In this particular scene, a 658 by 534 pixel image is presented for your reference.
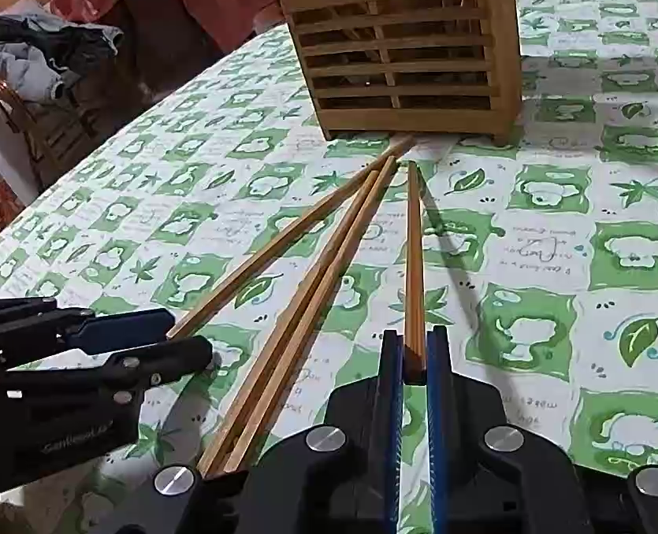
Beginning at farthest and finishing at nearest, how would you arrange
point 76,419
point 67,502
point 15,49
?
point 15,49, point 67,502, point 76,419

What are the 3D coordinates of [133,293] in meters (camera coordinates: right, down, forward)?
(-0.124, 0.018, 0.289)

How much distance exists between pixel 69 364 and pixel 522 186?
282 mm

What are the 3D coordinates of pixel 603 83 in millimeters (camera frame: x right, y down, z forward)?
(200, -135, 299)

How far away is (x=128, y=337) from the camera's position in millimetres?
232

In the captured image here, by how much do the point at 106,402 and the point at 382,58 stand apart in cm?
24.9

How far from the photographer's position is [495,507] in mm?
67

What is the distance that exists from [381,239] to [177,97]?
453 mm

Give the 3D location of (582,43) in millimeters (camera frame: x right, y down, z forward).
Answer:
(218, -196, 350)

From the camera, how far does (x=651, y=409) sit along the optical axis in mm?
138

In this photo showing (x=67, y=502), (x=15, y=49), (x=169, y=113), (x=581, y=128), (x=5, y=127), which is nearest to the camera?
(x=67, y=502)

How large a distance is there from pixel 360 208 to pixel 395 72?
0.093m

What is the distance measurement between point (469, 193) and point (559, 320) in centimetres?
10.2

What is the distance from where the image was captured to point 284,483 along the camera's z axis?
0.072 m

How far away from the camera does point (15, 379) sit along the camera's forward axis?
0.499 ft

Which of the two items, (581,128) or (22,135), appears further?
(22,135)

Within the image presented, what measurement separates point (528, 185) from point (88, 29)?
6.290 feet

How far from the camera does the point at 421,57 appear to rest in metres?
0.277

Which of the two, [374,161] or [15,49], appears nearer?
[374,161]

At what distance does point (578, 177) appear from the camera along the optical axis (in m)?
0.236

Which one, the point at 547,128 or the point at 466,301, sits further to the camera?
the point at 547,128

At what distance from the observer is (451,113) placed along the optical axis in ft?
0.949

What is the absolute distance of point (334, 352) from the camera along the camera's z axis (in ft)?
0.691
